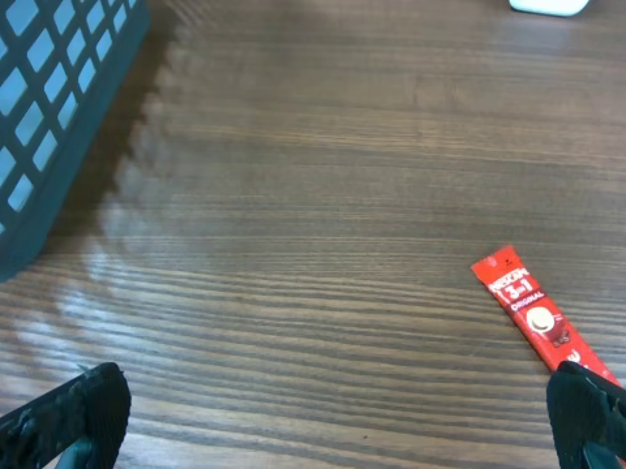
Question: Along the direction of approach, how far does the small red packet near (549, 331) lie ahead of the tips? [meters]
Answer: roughly 0.140m

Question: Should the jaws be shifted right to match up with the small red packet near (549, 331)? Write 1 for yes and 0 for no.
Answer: 1

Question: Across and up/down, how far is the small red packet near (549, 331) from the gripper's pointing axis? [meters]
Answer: right: 0.132m, down: 0.098m

